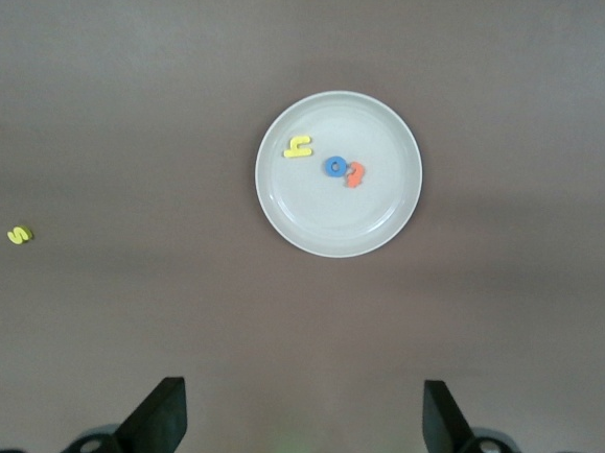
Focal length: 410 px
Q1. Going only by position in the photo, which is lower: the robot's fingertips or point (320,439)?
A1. Point (320,439).

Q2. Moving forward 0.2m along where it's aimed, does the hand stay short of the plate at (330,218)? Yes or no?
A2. Yes.

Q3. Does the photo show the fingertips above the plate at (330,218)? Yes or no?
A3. No.

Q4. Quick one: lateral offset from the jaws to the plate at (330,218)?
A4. Right 0.009m.

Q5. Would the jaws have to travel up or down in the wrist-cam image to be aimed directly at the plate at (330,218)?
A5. Up.

